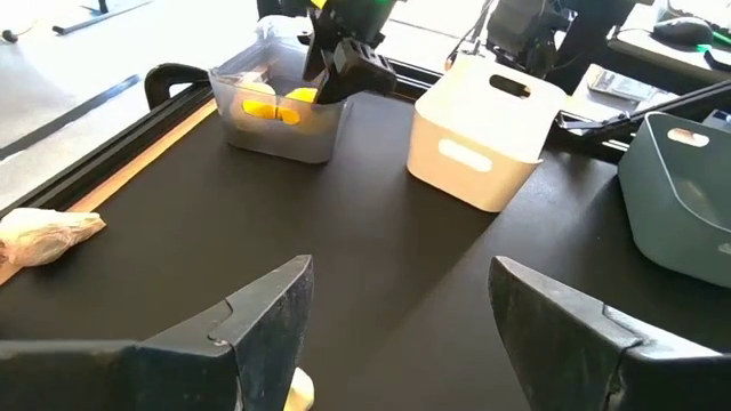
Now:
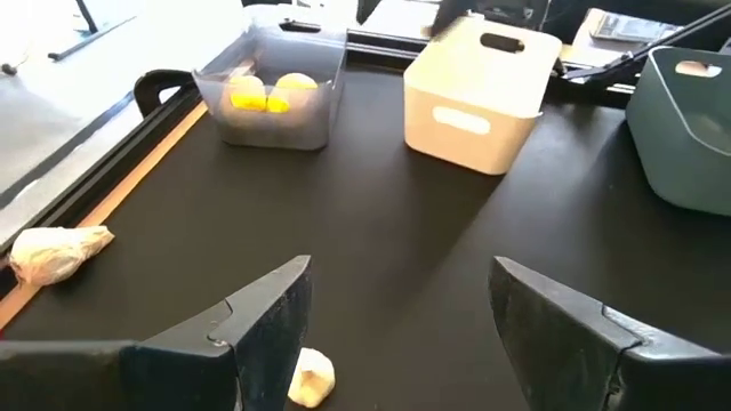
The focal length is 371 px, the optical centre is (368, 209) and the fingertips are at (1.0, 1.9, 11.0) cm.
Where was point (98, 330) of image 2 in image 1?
[78, 320]
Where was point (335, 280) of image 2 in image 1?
[326, 294]
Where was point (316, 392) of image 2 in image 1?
[295, 408]
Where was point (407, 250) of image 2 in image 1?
[399, 274]
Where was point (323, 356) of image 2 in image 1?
[306, 375]
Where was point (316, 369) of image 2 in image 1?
[297, 388]
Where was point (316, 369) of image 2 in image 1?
[297, 388]
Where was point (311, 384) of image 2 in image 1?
[291, 400]
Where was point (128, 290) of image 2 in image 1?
[114, 281]
